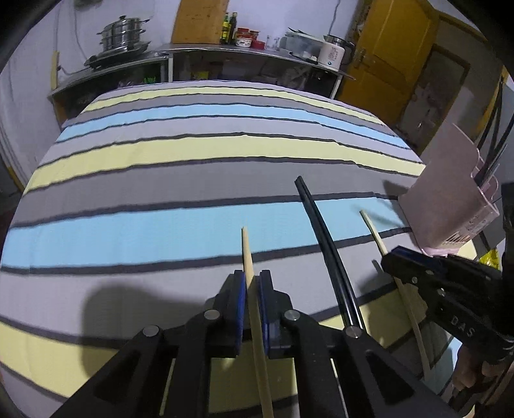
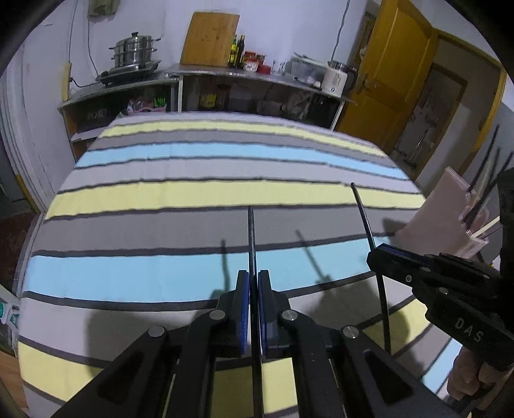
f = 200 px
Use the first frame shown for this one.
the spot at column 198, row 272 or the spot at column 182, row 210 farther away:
spot at column 182, row 210
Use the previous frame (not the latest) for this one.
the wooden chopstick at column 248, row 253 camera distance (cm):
14
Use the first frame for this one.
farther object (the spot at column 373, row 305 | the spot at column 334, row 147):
spot at column 334, row 147
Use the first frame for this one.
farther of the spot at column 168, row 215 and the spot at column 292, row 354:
spot at column 168, row 215
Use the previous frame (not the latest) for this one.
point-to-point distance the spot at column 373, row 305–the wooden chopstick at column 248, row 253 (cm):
11
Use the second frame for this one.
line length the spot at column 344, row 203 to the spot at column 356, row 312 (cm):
16
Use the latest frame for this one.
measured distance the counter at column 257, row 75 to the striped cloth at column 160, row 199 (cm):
108
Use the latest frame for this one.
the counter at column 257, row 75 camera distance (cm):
89
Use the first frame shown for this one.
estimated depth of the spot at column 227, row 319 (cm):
8
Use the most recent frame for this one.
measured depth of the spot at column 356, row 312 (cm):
16
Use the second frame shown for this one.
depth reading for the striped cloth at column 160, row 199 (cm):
20
